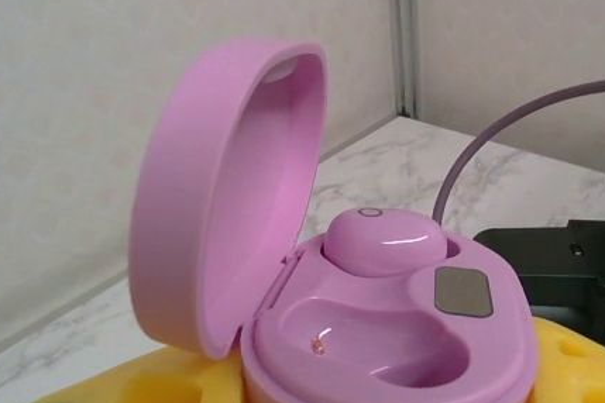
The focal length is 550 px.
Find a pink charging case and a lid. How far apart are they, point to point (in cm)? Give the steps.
Pink charging case: at (382, 333), depth: about 7.8 cm
Lid: at (185, 236), depth: about 5.8 cm
Difference across the image: about 2.6 cm
Depth difference = 7.8 - 5.8 = 2.0 cm
Straight-line distance = sqrt(difference across the image^2 + depth difference^2) = sqrt(2.6^2 + 2.0^2) = 3.3 cm
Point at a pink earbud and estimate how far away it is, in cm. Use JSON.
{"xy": [370, 243], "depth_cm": 9.3}
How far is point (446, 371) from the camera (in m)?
0.072
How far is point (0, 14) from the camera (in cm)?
47.9
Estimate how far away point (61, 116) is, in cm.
54.8
